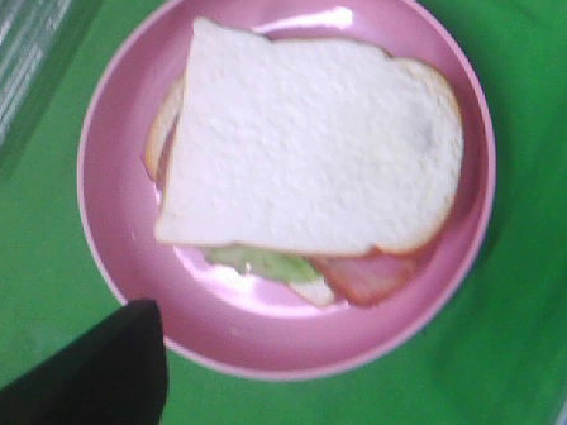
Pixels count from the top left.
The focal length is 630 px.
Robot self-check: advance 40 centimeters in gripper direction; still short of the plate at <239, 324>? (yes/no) no
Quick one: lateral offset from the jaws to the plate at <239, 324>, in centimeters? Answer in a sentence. The left-right offset of the plate at <239, 324> with respect to the end effector is 6.5 centimeters to the left.
